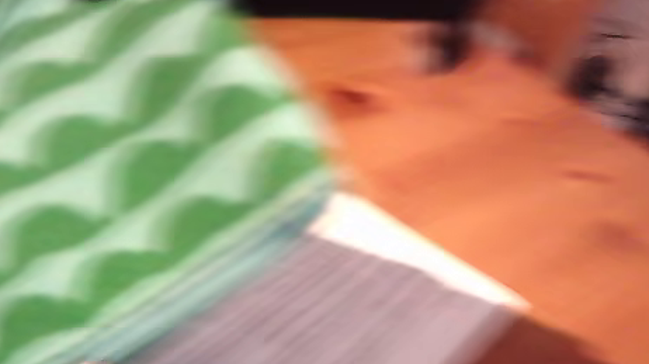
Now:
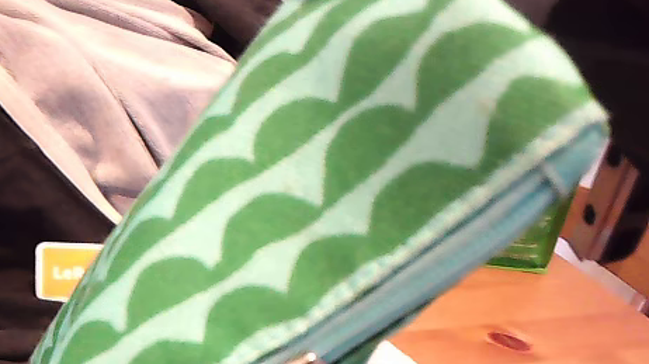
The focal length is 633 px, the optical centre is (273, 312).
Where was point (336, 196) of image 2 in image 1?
moved
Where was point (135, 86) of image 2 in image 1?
out of view
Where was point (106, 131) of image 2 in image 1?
out of view
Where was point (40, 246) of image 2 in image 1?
out of view
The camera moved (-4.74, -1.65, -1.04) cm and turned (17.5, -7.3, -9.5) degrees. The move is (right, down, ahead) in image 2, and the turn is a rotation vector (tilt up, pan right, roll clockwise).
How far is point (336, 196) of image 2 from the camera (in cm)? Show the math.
In image 1: it moved, so can't triangulate
Depth ≈ 9.3 cm
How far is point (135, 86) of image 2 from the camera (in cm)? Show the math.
In image 1: out of view, so can't triangulate
Depth ≈ 40.0 cm
